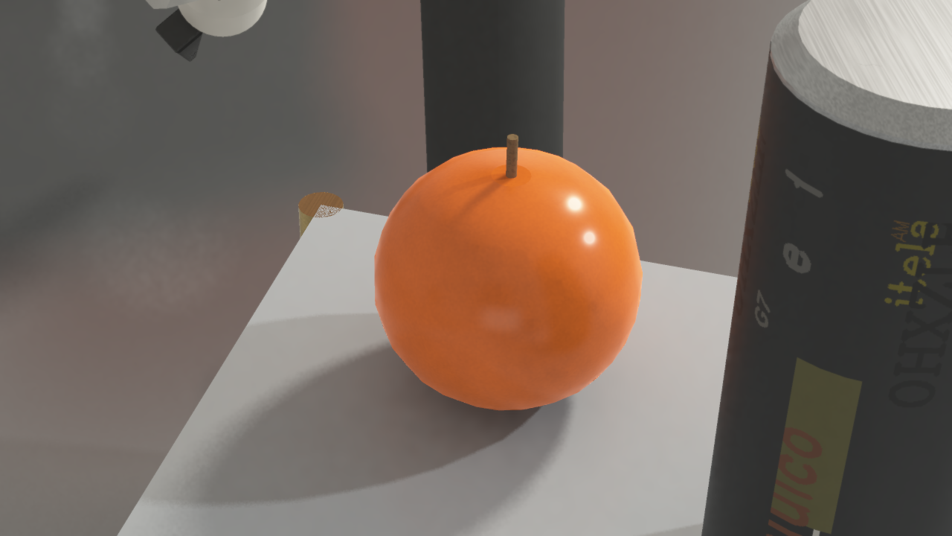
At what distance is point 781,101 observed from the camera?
274mm

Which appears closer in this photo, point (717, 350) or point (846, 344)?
point (846, 344)

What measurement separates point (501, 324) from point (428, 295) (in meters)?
0.018

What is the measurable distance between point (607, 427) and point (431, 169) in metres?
0.495

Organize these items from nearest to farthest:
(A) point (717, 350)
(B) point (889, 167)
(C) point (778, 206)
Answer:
(B) point (889, 167)
(C) point (778, 206)
(A) point (717, 350)

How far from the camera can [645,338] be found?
0.424m

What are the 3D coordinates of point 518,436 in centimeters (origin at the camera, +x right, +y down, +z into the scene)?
(1.0, 4.0, 39.4)

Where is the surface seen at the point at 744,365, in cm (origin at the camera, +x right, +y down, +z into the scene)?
(4.9, 1.8, 30.7)

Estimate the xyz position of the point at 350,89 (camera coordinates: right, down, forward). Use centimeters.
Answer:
(-10.8, -15.4, 144.6)

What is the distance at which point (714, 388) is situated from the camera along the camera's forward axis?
409 millimetres

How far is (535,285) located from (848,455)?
90 mm

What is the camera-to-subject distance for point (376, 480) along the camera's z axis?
381mm

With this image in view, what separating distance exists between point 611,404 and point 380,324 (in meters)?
0.064

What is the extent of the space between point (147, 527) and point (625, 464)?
0.109 metres

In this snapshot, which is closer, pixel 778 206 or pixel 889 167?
pixel 889 167

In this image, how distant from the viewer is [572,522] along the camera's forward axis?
1.220 ft

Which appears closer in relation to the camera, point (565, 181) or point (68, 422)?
point (565, 181)

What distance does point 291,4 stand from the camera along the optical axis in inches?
61.73

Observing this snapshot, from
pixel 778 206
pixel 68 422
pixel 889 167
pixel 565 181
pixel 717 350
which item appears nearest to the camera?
pixel 889 167

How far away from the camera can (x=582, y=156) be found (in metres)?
1.368

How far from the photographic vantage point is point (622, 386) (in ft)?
1.341

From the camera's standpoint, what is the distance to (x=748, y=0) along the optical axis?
1.590 m

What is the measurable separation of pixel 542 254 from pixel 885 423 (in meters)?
0.098
